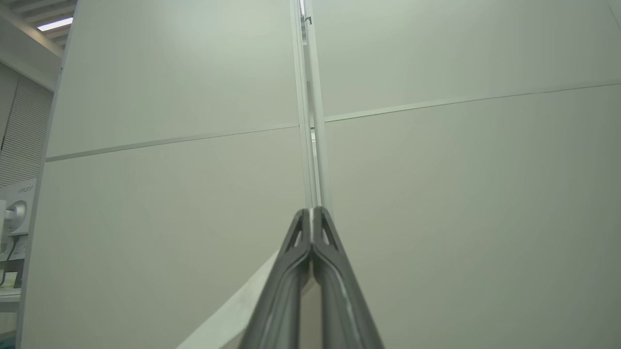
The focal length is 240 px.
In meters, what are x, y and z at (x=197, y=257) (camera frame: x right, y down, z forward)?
(-0.334, 0.189, 0.706)

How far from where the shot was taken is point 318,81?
730mm

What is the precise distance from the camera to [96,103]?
2.781 ft

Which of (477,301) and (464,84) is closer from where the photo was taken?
(477,301)

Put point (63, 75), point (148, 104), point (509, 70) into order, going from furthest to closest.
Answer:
point (63, 75) > point (148, 104) > point (509, 70)

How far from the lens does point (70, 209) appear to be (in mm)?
802

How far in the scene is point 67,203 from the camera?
80.9cm

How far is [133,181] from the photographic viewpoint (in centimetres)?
78.2

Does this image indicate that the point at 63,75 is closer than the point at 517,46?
No

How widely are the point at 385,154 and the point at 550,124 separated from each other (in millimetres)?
424

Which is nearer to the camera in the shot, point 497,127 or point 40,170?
point 497,127

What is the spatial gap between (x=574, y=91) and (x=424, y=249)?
578mm

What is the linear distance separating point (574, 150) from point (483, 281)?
0.41 meters

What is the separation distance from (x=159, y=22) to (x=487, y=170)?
3.933ft

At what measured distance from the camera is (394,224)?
0.64m

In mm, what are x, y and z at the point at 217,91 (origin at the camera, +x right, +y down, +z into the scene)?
(-304, -332, 775)

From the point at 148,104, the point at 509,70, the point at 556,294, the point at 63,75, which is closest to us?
the point at 556,294

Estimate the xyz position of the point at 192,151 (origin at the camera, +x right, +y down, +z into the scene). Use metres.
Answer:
(-0.377, -0.135, 0.765)

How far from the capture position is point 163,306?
695mm

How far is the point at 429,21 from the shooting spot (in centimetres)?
69.9

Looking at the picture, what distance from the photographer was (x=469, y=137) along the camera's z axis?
2.083 feet

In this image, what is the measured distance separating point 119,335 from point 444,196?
101.9 cm

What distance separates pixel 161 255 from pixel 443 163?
85.5 cm
